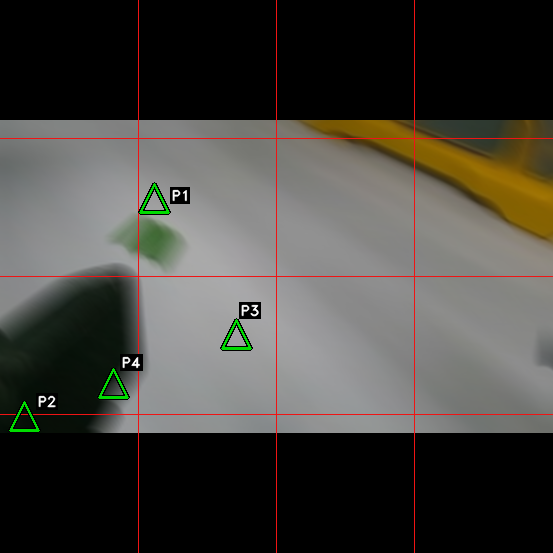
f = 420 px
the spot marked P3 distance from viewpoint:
20.7 centimetres
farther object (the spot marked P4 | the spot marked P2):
the spot marked P4
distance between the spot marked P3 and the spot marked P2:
14.8 centimetres
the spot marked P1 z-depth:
29.4 centimetres
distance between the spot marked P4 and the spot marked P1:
23.1 centimetres
